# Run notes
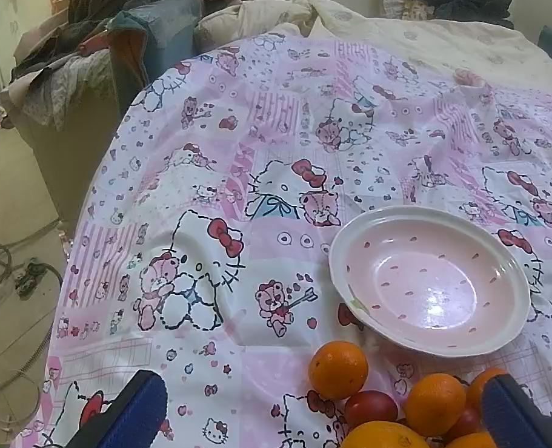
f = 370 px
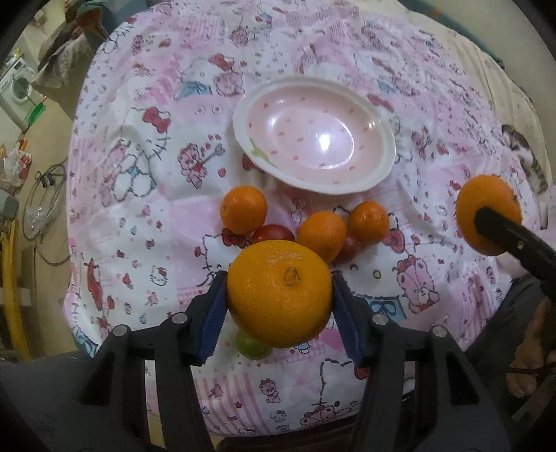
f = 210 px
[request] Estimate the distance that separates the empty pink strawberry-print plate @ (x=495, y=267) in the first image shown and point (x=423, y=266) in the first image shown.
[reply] roughly 8.0 centimeters
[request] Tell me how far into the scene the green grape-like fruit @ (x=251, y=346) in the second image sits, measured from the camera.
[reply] roughly 14.7 centimeters
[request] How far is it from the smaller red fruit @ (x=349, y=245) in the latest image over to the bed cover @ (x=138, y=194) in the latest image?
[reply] roughly 21.2 centimeters
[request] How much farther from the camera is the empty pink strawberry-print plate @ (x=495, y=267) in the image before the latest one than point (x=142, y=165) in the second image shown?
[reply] 14.2 centimeters
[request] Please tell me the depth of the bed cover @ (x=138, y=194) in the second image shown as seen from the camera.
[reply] roughly 18.1 centimeters
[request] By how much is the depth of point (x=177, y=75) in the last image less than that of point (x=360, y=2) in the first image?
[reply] 120.8 centimeters
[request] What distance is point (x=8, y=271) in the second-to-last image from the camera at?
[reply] roughly 101.9 centimeters
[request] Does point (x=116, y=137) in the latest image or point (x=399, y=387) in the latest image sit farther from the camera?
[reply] point (x=116, y=137) in the latest image
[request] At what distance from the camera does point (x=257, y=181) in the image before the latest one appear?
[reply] roughly 44.7 centimeters
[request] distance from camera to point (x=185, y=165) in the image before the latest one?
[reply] roughly 44.1 centimeters
